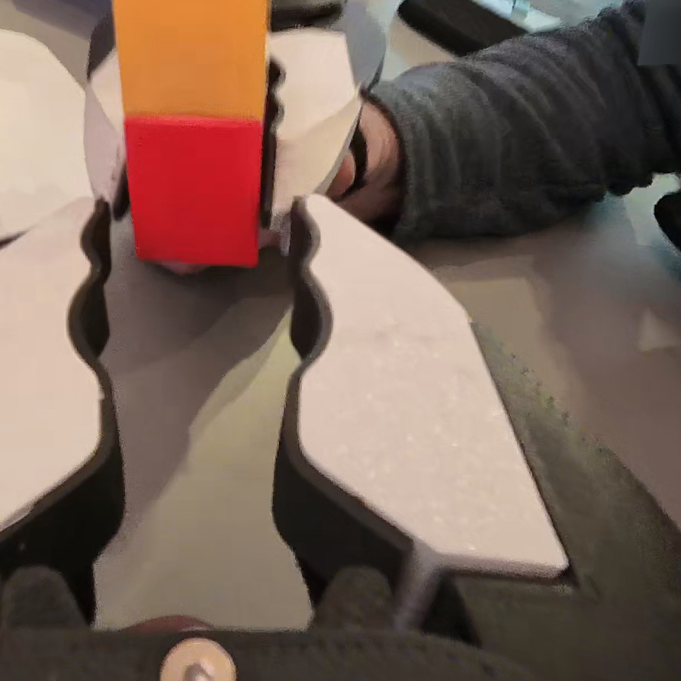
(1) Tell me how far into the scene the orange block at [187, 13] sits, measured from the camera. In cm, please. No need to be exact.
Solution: Looking through the camera, the orange block at [187, 13] is about 11 centimeters away.
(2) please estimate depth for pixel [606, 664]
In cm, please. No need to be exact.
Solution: Pixel [606, 664] has a depth from the camera of 6 centimeters.
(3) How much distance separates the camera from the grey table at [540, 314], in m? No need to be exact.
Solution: In camera coordinates, the grey table at [540, 314] has a depth of 0.38 meters.
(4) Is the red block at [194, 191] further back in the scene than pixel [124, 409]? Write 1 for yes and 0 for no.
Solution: 0
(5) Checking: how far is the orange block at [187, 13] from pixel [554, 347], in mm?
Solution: The real-world distance between the orange block at [187, 13] and pixel [554, 347] is approximately 299 millimeters.
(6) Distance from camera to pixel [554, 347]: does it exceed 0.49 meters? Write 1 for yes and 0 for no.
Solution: 0
